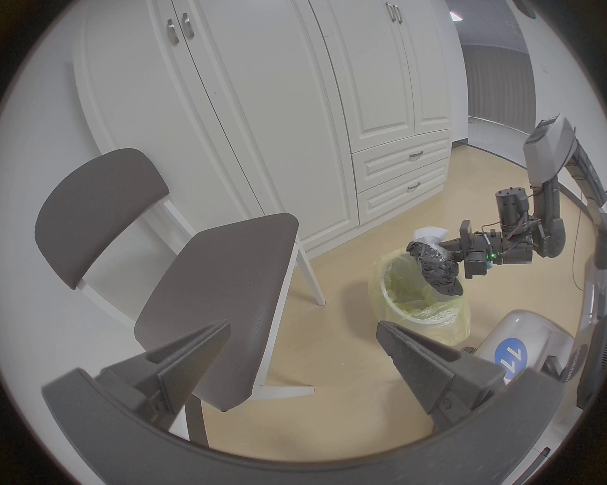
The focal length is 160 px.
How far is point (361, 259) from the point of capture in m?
0.757

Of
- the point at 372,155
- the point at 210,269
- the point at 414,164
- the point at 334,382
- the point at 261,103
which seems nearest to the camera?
the point at 210,269

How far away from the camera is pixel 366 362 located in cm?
44.3

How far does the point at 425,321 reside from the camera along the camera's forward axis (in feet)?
0.949

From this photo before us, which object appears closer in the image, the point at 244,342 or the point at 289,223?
the point at 244,342

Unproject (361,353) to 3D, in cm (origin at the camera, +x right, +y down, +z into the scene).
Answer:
(19.9, 37.3, 46.9)

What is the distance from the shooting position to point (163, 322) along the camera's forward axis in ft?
0.798

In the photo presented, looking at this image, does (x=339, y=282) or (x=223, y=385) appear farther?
(x=339, y=282)

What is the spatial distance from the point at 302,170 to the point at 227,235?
346mm

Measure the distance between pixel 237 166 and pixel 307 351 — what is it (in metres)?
0.678

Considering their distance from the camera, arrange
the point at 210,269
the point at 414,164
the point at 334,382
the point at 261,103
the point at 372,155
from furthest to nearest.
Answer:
the point at 414,164 > the point at 372,155 > the point at 334,382 > the point at 261,103 > the point at 210,269

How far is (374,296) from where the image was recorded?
1.349 feet

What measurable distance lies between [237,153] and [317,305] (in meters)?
0.631

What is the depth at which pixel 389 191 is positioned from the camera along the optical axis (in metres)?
0.747

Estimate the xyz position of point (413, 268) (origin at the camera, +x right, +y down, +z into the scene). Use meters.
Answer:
(0.333, 0.075, 0.432)

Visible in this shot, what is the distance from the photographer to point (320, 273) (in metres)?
0.775

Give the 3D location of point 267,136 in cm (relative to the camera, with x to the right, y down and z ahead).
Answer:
(-10.8, -33.5, 44.8)

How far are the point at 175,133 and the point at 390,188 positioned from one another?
90.4 cm

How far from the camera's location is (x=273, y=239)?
0.328m

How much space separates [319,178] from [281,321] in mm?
595

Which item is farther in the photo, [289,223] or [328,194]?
[328,194]

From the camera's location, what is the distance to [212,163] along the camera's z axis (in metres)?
0.435

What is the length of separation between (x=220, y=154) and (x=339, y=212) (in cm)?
52.6
